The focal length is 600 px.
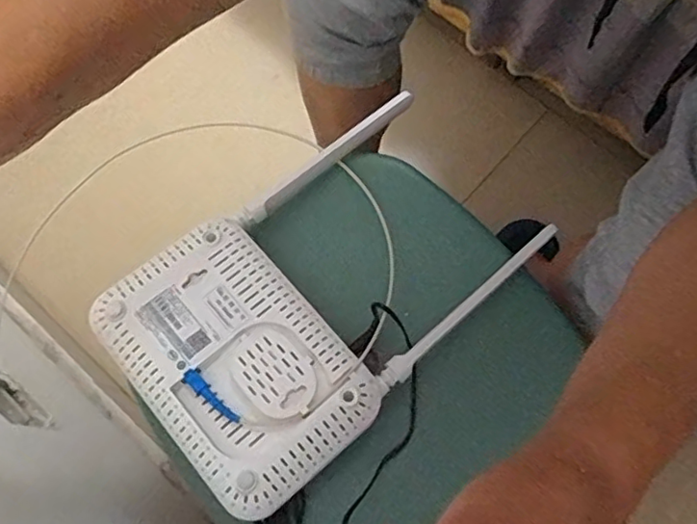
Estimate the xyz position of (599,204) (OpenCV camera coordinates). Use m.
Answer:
(0.376, -0.086, 0.896)

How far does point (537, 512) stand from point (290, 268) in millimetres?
317

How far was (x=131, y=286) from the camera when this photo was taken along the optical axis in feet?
1.34

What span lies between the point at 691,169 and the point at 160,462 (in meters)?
0.67

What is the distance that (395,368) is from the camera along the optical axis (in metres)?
0.40

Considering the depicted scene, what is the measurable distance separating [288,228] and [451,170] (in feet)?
1.86

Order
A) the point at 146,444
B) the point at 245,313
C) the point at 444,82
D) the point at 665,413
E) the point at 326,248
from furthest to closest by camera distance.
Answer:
the point at 444,82, the point at 146,444, the point at 326,248, the point at 245,313, the point at 665,413

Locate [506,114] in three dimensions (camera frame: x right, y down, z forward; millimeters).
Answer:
(265, -247, 1003)

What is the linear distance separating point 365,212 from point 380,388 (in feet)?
0.48

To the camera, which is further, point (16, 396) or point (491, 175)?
point (491, 175)

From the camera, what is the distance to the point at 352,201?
0.48m

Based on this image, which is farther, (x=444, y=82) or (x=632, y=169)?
(x=444, y=82)

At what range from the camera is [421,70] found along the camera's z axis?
1030mm

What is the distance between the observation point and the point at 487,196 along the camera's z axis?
0.96 m

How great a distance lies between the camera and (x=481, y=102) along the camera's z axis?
3.319ft

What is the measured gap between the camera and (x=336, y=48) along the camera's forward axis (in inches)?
21.63

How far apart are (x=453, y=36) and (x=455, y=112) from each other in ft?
0.44

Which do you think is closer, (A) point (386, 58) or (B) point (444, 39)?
(A) point (386, 58)

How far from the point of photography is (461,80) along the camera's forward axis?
102.1cm

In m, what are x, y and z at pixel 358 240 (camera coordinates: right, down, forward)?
(0.008, -0.017, 0.470)

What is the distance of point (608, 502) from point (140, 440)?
0.68m

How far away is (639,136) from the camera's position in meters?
0.80

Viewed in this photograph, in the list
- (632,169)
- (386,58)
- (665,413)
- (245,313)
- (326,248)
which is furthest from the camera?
(632,169)
